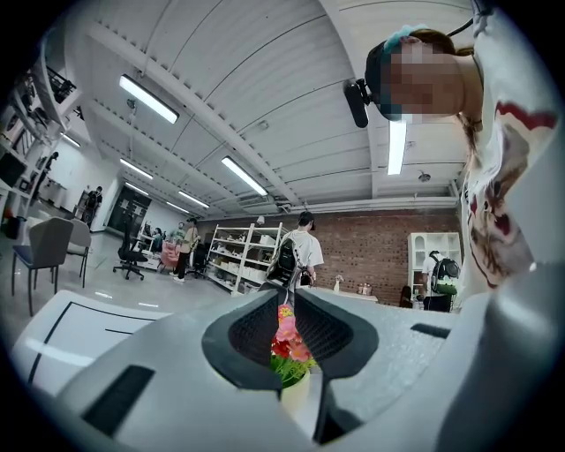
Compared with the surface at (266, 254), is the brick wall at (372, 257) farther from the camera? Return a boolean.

False

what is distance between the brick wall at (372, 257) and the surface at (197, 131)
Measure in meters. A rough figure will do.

It's about 4.29 meters.

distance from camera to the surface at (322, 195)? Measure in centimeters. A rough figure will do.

335 centimeters, roughly.

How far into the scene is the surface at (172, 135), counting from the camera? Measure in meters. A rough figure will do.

About 2.04 meters from the camera.

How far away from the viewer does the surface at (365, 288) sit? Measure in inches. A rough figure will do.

Depth: 86 inches.

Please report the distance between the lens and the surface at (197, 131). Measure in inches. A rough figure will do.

I'd estimate 78 inches.

